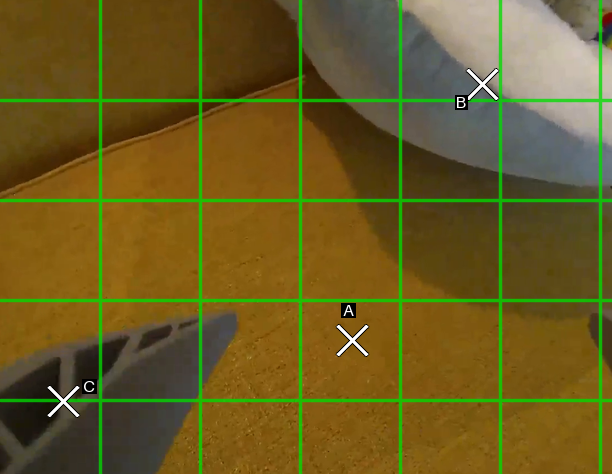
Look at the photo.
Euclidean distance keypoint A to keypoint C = 24 cm
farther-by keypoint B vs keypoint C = 15 cm
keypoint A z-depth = 31 cm
